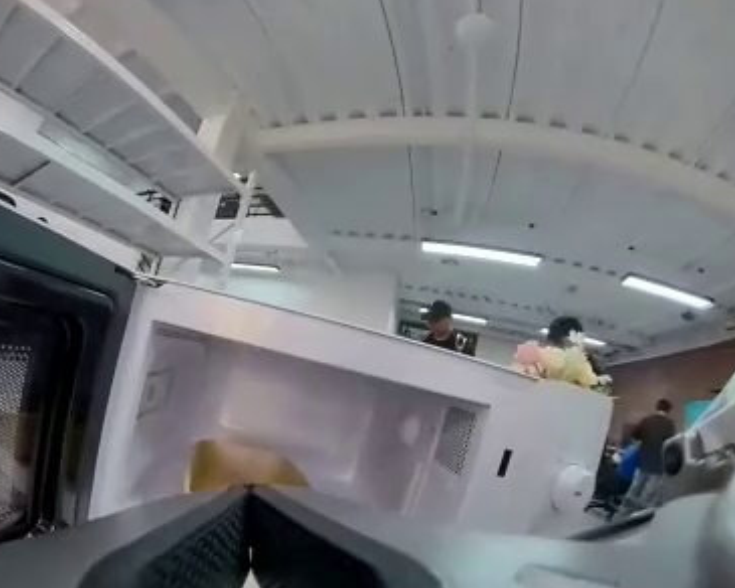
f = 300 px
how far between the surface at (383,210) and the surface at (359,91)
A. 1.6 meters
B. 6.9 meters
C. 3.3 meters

A. 1.6 meters

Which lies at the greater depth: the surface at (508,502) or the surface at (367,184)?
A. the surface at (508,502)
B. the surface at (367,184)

B. the surface at (367,184)

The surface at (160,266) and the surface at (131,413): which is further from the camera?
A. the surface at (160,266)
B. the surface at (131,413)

A. the surface at (160,266)

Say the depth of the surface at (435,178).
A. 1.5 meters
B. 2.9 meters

B. 2.9 meters

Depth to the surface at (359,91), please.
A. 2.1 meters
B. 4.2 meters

A. 2.1 meters

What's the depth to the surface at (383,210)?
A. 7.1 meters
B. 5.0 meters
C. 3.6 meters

C. 3.6 meters

